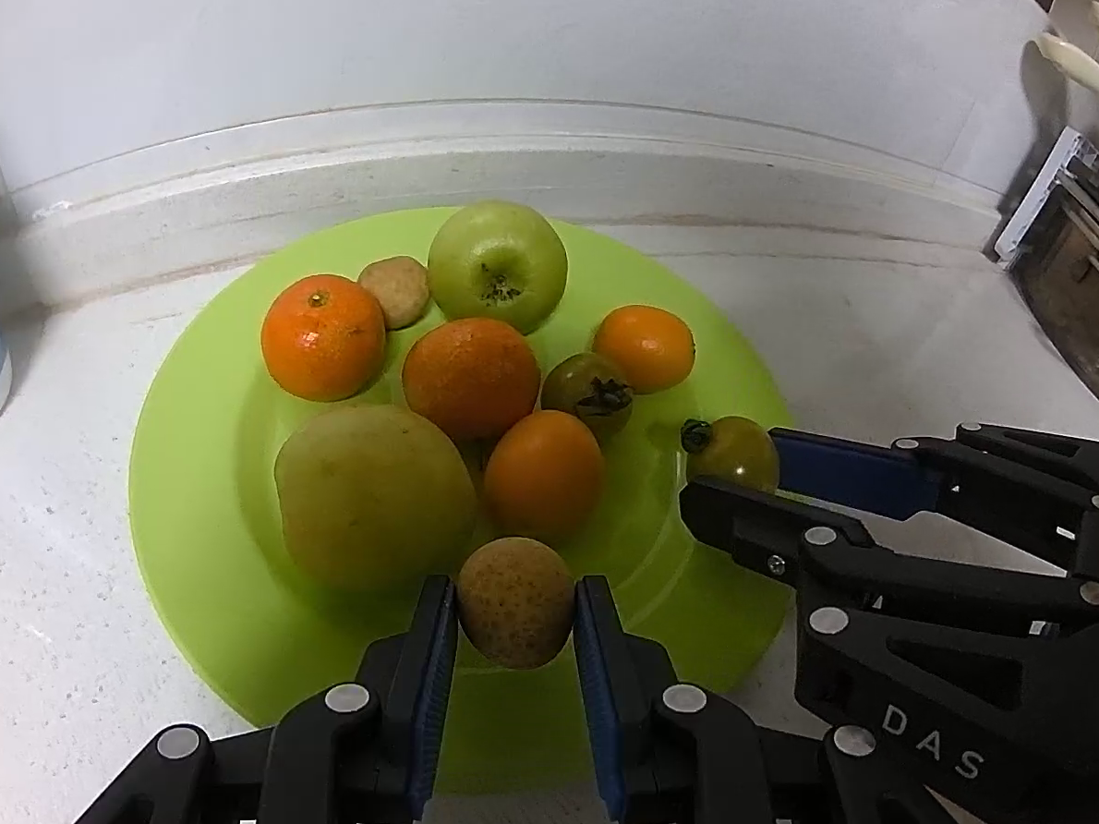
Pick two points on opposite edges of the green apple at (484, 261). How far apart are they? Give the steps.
Actual span ≈ 4.9 cm
Edge pixels: (429, 250), (566, 278)
Apparent span = √((566 - 429)² + (278 - 250)²) = 140 px
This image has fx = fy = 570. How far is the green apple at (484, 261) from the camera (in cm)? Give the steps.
Distance = focal length × actual span / apparent span = 570 × 4.9 / 140 = 19.9 cm
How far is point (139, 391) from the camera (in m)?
0.189
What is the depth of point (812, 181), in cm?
28.8
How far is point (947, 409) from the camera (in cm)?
24.1
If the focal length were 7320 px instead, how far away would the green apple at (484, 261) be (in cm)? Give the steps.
Distance = focal length × actual span / apparent span = 7320 × 4.9 / 140 = 256.2 cm
